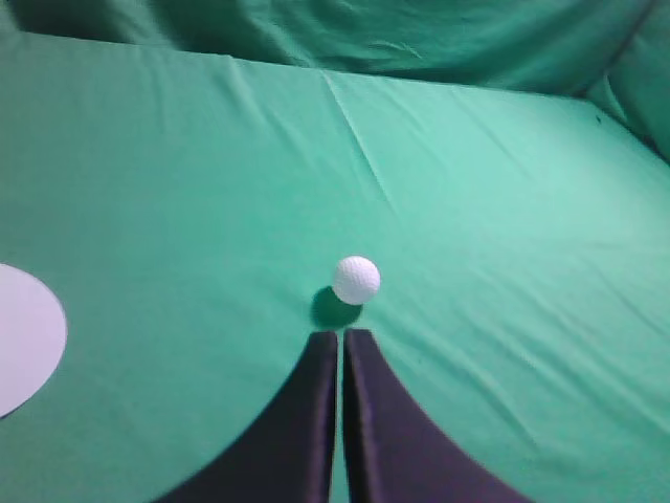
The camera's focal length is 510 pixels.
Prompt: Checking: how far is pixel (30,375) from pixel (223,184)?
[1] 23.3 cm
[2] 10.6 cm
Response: [1]

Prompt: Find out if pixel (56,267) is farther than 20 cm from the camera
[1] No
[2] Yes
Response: [2]

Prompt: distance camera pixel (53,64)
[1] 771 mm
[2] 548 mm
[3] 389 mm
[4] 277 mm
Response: [2]

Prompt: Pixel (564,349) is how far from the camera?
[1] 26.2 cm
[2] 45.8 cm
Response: [2]

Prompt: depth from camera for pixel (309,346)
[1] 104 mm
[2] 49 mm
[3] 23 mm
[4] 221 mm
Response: [1]

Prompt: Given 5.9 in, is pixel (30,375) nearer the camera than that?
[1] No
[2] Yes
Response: [1]

